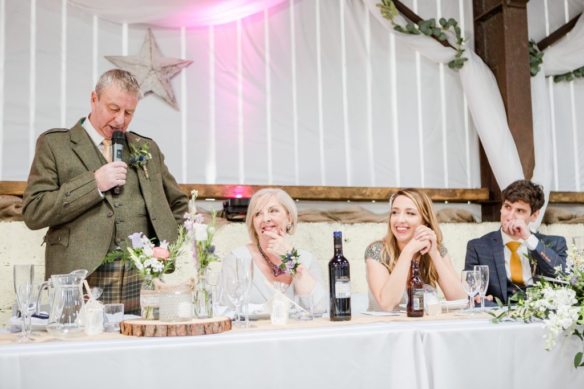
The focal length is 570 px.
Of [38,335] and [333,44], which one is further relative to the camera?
[333,44]

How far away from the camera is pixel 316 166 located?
4.20m

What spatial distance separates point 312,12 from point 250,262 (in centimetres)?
302

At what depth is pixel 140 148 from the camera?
8.29 ft

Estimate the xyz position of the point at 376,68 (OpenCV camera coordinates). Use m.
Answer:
(0.66, -0.98, 4.43)

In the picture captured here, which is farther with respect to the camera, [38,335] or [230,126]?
[230,126]

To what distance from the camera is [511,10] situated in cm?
439

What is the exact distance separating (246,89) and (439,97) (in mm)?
1597

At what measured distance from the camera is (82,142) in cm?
240

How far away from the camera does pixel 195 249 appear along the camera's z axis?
171 centimetres

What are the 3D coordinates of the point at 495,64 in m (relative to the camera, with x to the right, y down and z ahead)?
(1.58, -1.02, 4.44)

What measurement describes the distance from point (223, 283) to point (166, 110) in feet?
7.94

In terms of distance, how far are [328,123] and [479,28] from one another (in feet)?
5.09

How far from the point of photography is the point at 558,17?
4887 millimetres

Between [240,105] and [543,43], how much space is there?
2551 mm

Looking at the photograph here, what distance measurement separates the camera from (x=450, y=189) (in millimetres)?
4375

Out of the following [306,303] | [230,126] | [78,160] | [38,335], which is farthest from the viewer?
[230,126]

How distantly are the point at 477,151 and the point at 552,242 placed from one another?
69.2 inches

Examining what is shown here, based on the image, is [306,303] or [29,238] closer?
[306,303]

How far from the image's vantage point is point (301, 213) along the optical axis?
4.01 meters

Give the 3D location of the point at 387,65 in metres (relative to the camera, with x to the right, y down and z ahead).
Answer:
(0.75, -1.02, 4.47)

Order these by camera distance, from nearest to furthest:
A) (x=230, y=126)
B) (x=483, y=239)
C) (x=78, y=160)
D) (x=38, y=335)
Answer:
(x=38, y=335), (x=78, y=160), (x=483, y=239), (x=230, y=126)

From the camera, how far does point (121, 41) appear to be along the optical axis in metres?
3.79
